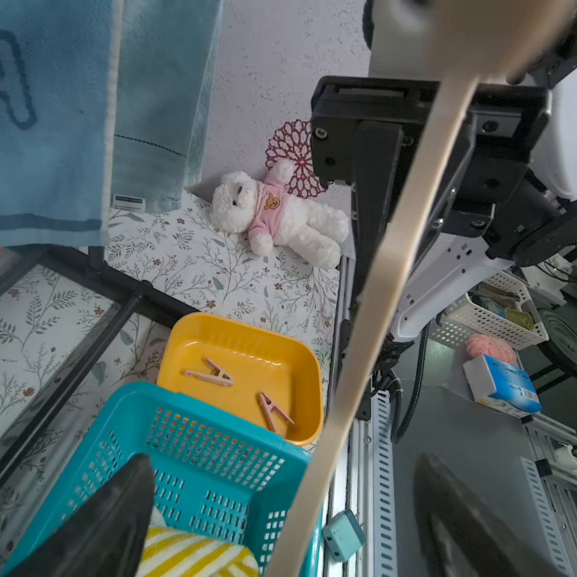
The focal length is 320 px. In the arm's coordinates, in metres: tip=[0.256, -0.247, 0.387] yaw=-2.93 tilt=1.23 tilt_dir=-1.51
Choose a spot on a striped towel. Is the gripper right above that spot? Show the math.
Striped towel: pixel (178, 554)
Where the gripper would land: (170, 556)
Offset right in the image ~ 0.008 m
Offset up in the image ~ 0.002 m
Image right, in the arm's axes = (cos(yaw), sin(yaw)) = (cos(-2.93), sin(-2.93)) = (-0.978, -0.210)
Image up, in the arm's axes = (-sin(yaw), cos(yaw)) = (0.210, -0.978)
Move = offset right * image right + offset up * image up = 0.008 * (-0.978, -0.210) + 0.002 * (0.210, -0.978) = (-0.007, -0.004) m
Goal = tip + move = (0.256, -0.247) + (-0.007, -0.004) = (0.249, -0.251) m
Distance to move = sqrt((-0.007)**2 + (-0.004)**2) = 0.008 m
Lined up (within 0.02 m)? 0.008 < 0.02, so yes
